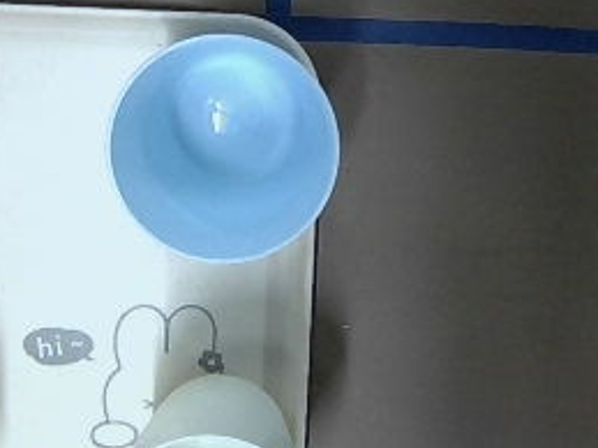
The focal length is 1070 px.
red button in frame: No.
